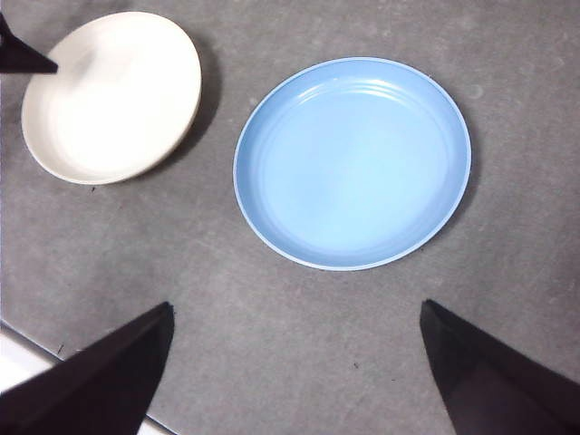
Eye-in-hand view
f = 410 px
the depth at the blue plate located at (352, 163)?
Close to 37.0 cm.
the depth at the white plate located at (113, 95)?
Close to 45.0 cm.
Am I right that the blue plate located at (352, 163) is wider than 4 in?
yep
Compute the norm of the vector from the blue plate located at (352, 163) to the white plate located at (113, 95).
Somewhere around 27.7 cm.
